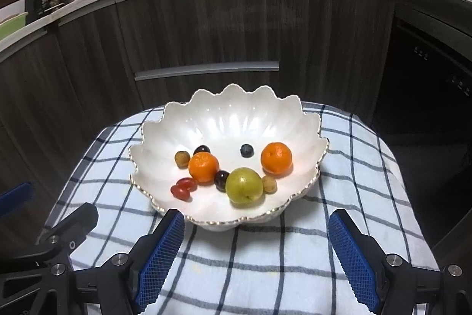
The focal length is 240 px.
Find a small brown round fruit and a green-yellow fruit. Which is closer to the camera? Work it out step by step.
Small brown round fruit: at (268, 181), depth ~ 31.0 cm
Green-yellow fruit: at (243, 184), depth ~ 28.1 cm
Comparison: 28.1 < 31.0
Closer: green-yellow fruit
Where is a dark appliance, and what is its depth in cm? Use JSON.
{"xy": [451, 103], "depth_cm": 40.4}
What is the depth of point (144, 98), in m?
0.904
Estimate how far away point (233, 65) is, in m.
0.812
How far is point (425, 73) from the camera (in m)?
0.498
